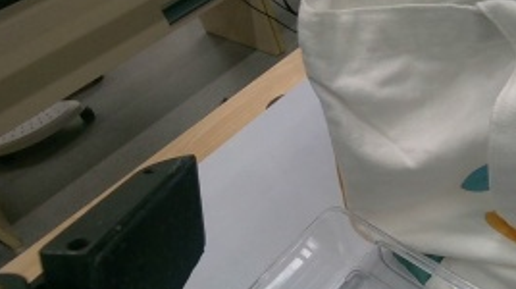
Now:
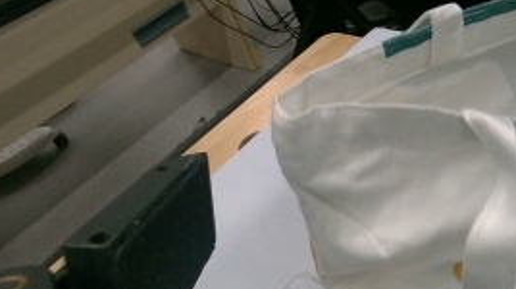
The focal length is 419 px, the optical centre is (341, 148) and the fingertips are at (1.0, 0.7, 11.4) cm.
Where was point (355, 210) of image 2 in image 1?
[379, 122]
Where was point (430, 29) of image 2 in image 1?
out of view
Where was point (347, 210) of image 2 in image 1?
[371, 122]
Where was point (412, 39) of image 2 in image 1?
out of view
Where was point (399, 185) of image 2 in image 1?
[422, 100]
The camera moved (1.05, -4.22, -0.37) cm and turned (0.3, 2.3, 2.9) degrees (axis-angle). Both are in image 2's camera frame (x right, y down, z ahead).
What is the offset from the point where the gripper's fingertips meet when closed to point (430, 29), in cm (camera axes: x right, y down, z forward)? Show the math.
In image 1: out of view, so can't triangulate
Depth ≈ 23.9 cm
Right of the camera = (x − centre x) × depth ÷ focal length = (430 − 341) × 23.9 ÷ 419 = 5.1 cm
Down from the camera = (y − centre y) × depth ÷ focal length = (29 − 148) × 23.9 ÷ 419 = -6.8 cm
Offset = (right, down, depth) − fingertips = (5.1, -6.8, 23.9) − (1.0, 0.7, 11.4) = (4.1, -7.5, 12.5) cm
Between the fingers? no
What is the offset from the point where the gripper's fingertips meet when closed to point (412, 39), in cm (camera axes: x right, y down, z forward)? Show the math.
In image 1: out of view, so can't triangulate
Depth ≈ 23.6 cm
Right of the camera = (x − centre x) × depth ÷ focal length = (412 − 341) × 23.6 ÷ 419 = 4.0 cm
Down from the camera = (y − centre y) × depth ÷ focal length = (39 − 148) × 23.6 ÷ 419 = -6.1 cm
Offset = (right, down, depth) − fingertips = (4.0, -6.1, 23.6) − (1.0, 0.7, 11.4) = (3.0, -6.8, 12.2) cm
Between the fingers? no
